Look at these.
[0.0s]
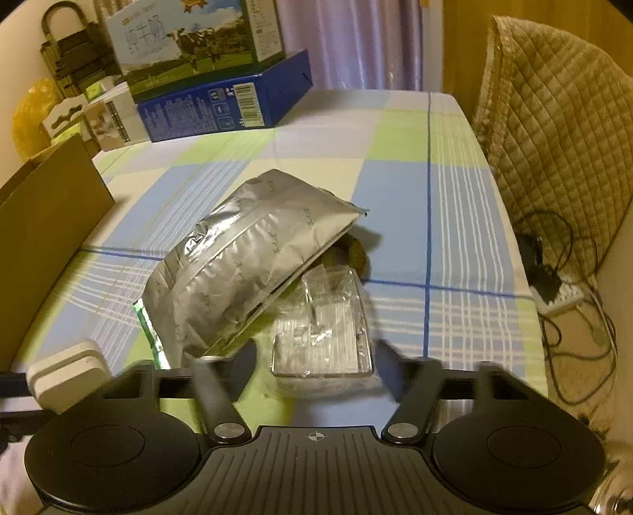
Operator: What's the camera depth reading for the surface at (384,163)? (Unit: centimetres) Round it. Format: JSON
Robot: {"result_cm": 31}
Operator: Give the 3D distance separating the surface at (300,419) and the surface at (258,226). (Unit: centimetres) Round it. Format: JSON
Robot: {"result_cm": 13}
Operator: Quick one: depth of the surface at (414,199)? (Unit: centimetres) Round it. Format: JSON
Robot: {"result_cm": 27}
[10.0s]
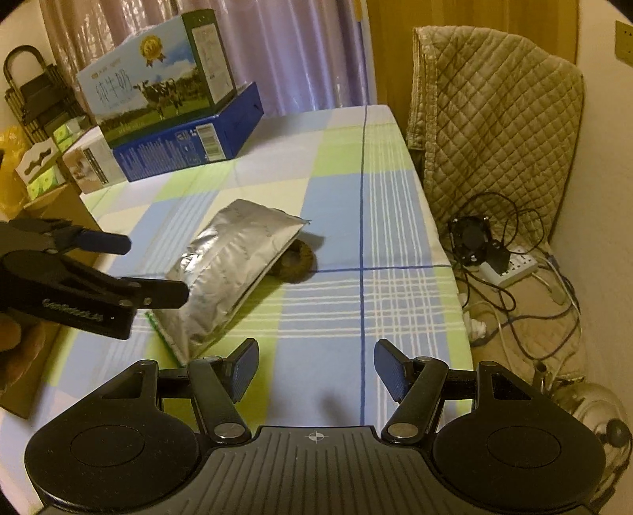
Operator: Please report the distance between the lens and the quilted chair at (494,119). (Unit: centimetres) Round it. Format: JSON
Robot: {"result_cm": 47}
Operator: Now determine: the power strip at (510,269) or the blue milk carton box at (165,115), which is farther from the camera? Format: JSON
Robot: {"result": "power strip"}
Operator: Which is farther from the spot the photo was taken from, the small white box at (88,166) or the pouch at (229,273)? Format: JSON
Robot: {"result": "small white box"}
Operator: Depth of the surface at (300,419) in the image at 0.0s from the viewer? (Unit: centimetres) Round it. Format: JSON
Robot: {"result_cm": 16}
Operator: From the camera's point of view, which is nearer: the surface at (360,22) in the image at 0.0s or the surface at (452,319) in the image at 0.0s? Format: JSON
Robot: {"result": "surface at (452,319) in the image at 0.0s"}
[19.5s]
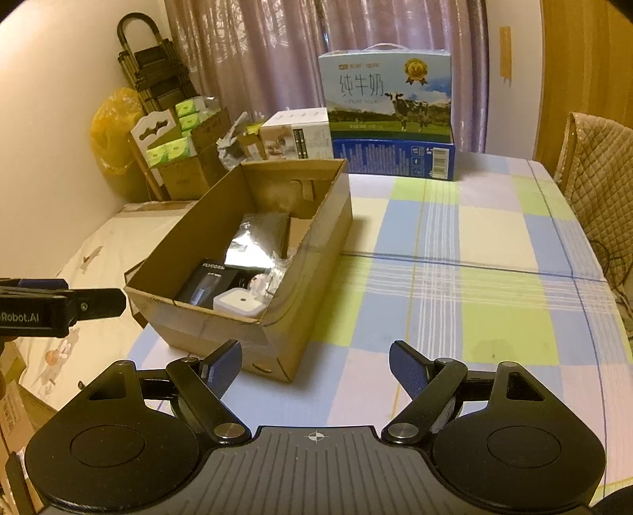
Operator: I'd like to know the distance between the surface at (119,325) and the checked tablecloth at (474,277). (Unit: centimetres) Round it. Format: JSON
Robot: {"result_cm": 102}
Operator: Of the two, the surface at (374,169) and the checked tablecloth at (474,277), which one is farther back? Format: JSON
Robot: {"result": "surface at (374,169)"}
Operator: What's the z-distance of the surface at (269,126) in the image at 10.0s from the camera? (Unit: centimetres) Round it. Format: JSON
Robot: {"result_cm": 57}
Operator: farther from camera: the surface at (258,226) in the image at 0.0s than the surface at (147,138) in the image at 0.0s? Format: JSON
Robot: {"result": false}
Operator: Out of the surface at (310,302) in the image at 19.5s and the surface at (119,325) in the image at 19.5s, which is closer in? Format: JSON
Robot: {"result": "surface at (310,302) in the image at 19.5s"}
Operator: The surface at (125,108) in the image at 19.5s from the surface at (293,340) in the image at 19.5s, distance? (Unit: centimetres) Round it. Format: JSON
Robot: {"result_cm": 160}
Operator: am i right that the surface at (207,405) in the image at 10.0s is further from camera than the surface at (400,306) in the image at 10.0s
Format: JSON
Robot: {"result": false}
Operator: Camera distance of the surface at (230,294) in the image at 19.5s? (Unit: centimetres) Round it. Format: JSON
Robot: {"result_cm": 38}
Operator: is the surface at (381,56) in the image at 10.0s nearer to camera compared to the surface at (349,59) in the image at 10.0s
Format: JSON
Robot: {"result": true}
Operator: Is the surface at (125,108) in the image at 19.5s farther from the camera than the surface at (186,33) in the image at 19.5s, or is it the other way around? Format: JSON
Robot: {"result": "surface at (186,33) in the image at 19.5s"}
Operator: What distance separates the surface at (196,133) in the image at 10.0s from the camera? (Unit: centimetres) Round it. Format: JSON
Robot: {"result_cm": 46}
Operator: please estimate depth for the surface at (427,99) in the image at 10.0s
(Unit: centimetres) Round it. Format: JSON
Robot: {"result_cm": 48}
